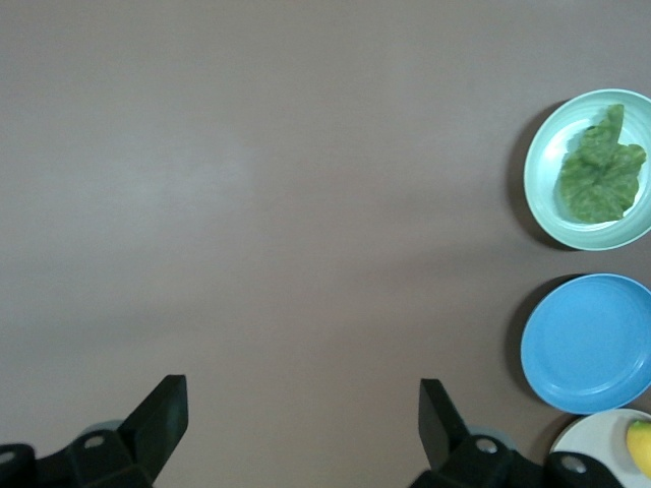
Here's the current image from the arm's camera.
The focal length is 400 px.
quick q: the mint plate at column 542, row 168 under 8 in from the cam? No.
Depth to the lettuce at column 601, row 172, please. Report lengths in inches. 19.5
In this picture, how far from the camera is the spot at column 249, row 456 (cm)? 56.3
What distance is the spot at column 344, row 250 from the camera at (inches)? 20.6
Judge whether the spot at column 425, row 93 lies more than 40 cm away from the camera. Yes.
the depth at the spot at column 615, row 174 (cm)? 49.8
